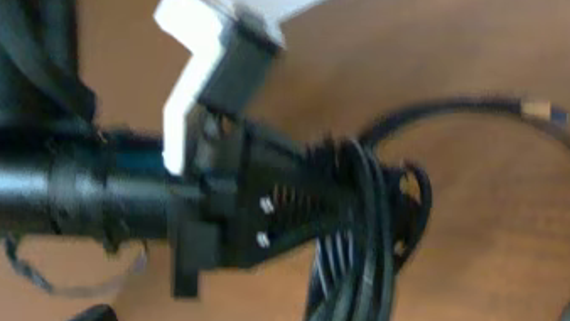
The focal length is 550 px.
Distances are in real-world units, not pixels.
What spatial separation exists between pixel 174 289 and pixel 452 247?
0.23 meters

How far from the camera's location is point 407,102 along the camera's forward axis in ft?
1.83

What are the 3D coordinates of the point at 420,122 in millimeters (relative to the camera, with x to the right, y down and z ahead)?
(132, -37, 520)

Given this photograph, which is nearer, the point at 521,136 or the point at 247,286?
the point at 521,136

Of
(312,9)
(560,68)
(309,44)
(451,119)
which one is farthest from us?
(312,9)

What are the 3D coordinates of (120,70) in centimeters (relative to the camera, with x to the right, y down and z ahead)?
(-28.8, -16.2, 102.5)

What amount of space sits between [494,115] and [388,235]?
222mm

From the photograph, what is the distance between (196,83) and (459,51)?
14.01 inches

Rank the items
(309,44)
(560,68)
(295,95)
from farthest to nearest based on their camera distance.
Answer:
1. (309,44)
2. (295,95)
3. (560,68)

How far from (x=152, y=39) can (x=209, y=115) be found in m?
0.84

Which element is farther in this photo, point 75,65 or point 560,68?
point 560,68

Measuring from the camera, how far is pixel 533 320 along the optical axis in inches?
12.55

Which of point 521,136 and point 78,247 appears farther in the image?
point 78,247

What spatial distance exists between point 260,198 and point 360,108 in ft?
1.24

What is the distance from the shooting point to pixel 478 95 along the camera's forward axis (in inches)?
18.44

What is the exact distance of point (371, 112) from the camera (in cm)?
60.7

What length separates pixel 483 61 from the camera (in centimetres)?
48.5

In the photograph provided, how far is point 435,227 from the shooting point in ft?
1.41

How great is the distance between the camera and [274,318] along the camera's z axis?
1.847 feet

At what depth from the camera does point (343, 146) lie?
29.4 centimetres

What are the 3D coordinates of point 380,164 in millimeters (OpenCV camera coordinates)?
(51, 2, 286)

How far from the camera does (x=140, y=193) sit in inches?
10.42

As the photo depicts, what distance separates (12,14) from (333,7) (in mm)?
685
